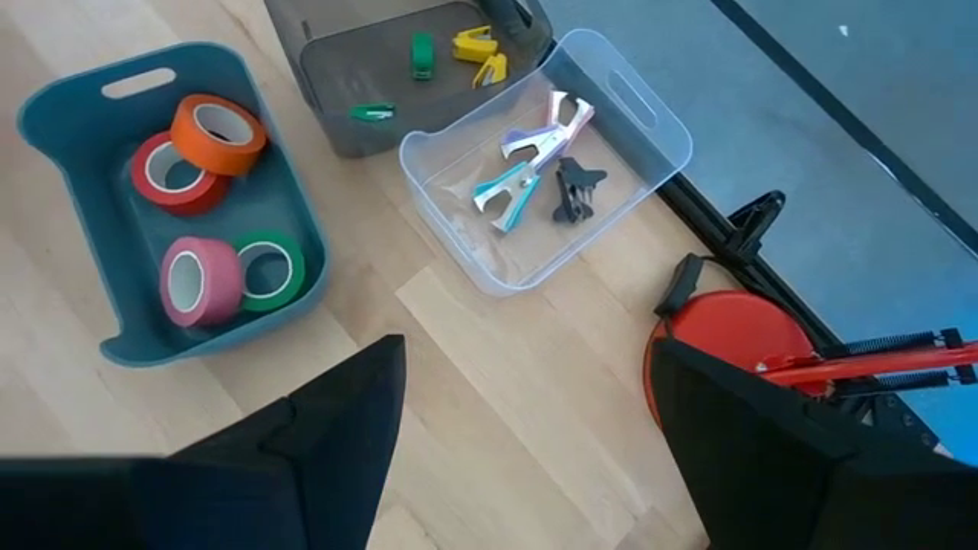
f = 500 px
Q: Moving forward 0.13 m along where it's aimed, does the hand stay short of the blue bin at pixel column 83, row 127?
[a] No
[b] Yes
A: b
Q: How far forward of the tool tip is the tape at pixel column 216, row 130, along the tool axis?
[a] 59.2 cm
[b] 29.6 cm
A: b
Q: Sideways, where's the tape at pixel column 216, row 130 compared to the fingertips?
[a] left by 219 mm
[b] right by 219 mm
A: a
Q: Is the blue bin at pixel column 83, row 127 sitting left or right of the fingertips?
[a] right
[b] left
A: b
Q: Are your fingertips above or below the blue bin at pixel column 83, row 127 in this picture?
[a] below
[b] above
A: a
